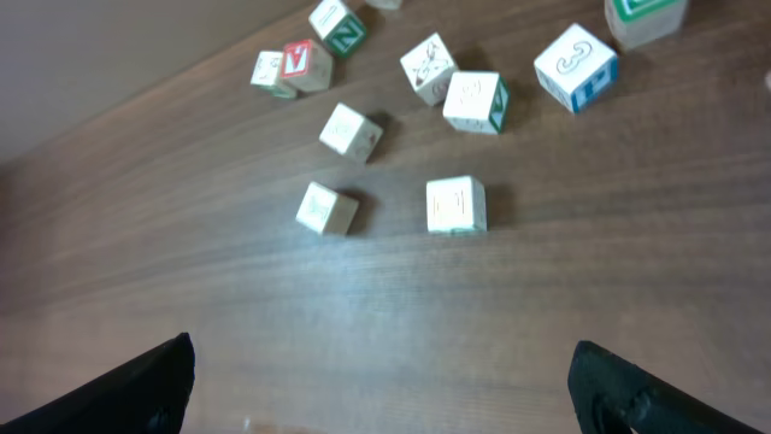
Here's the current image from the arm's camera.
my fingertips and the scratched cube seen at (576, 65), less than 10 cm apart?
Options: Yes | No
No
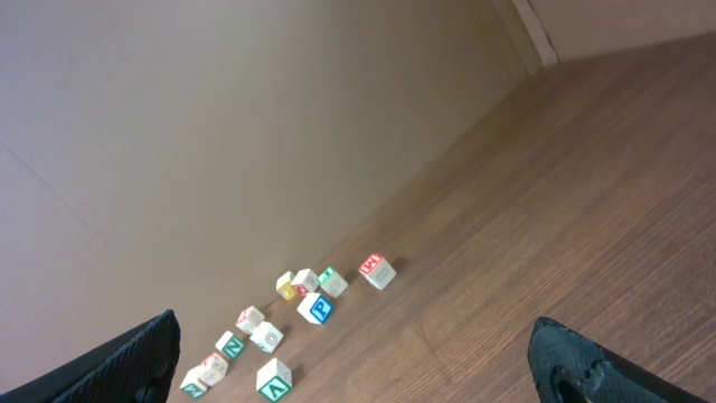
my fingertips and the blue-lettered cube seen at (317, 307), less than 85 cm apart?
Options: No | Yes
Yes
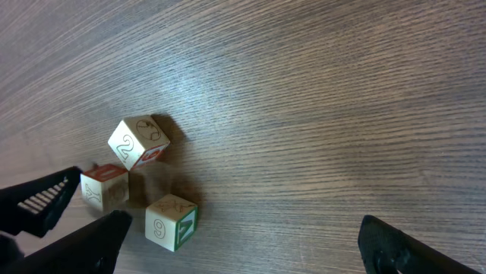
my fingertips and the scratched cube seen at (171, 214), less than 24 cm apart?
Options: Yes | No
Yes
